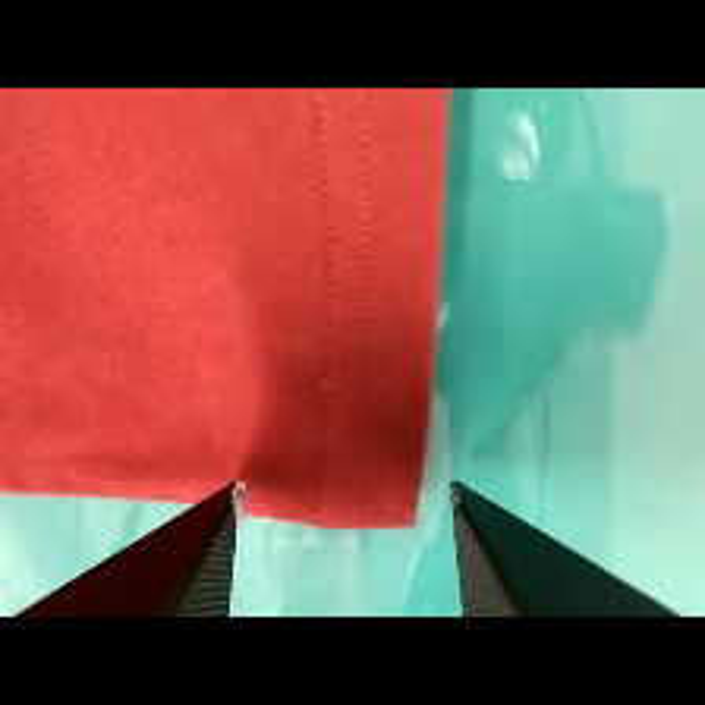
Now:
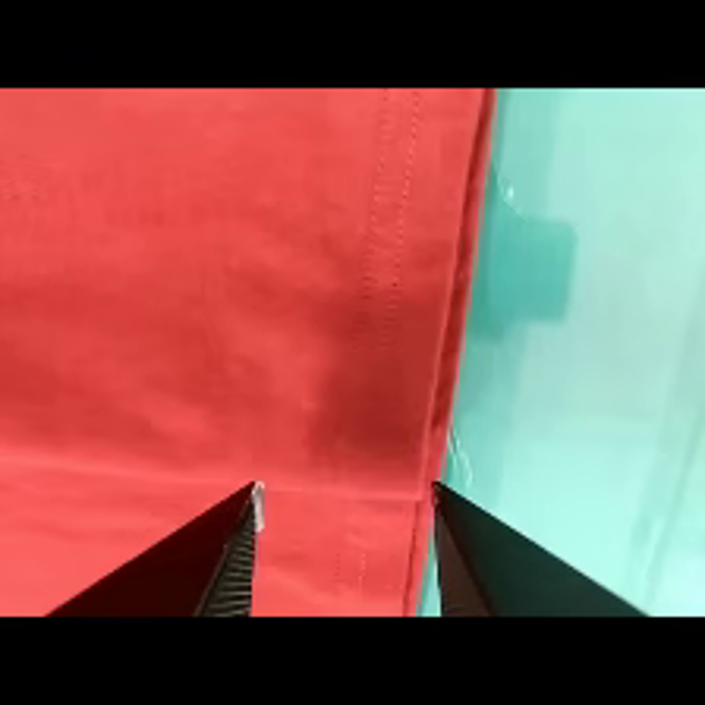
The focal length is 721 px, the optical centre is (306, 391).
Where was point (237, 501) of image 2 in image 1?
on the gripper
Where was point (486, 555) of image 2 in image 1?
on the gripper
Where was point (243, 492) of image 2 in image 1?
on the gripper
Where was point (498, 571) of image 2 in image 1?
on the gripper
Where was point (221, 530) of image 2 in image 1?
on the gripper
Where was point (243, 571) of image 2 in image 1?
on the gripper
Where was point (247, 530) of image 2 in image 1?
on the gripper
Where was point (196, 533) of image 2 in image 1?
on the gripper
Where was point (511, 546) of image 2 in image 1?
on the gripper
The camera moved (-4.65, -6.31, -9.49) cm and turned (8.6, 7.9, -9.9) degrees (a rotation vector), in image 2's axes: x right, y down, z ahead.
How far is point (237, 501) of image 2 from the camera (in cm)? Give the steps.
Match in image 1: it moves with the camera, so can't triangulate
Estimated depth ≈ 15.4 cm
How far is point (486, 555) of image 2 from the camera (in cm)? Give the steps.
Match in image 1: it moves with the camera, so can't triangulate
Estimated depth ≈ 12.9 cm
